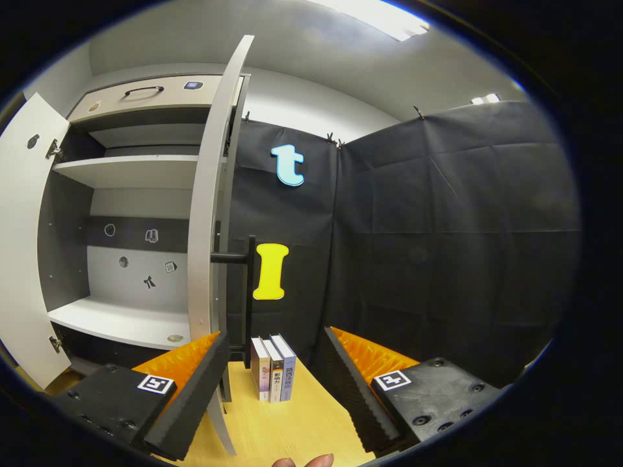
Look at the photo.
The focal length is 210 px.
Which is farther away in this picture, pixel (193, 287) or pixel (270, 311)? Answer: pixel (270, 311)
Which is farther away in this picture, pixel (287, 116) or pixel (369, 124)? Answer: pixel (369, 124)
Which is farther away in this picture, pixel (328, 269) or pixel (157, 197)? Answer: pixel (328, 269)
How far from the camera would you say pixel (310, 96) is? Answer in centimeters. Answer: ~132.7 cm
Estimate the real-world distance between pixel (369, 124) and pixel (310, 96). Answer in centimeters. Answer: ~60.1 cm
